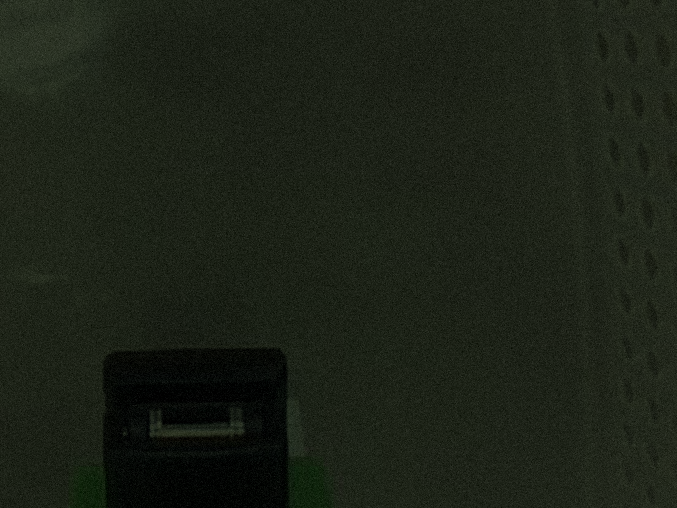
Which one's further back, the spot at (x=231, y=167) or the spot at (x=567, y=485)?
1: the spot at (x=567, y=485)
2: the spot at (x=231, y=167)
1
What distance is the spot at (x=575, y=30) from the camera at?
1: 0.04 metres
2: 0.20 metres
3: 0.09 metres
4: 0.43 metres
2
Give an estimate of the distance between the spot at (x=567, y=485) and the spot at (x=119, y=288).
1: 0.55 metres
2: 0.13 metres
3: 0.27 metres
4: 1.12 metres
2
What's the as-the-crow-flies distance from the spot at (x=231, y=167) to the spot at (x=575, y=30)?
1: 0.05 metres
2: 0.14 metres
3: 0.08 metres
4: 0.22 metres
3
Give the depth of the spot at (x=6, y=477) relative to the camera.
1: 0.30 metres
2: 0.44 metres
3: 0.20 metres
3
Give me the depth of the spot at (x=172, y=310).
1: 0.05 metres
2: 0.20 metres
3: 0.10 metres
2
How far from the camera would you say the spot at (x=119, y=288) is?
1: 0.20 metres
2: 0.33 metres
1
